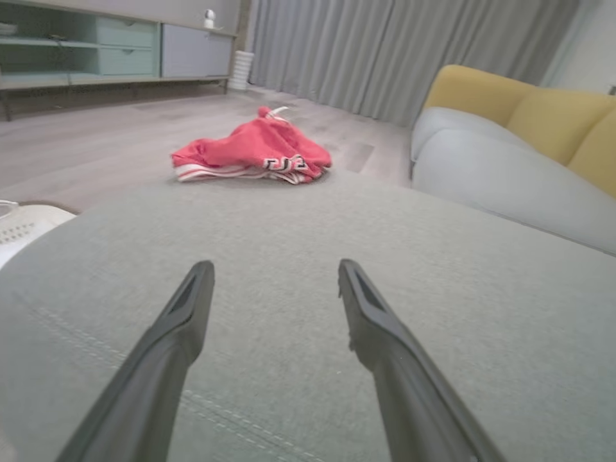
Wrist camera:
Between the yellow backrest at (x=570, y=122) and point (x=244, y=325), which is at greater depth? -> The yellow backrest at (x=570, y=122)
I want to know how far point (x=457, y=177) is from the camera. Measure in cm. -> 86.7 centimetres
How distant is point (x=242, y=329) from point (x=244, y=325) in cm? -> 0.4 centimetres
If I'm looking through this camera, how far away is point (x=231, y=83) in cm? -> 313.4 centimetres
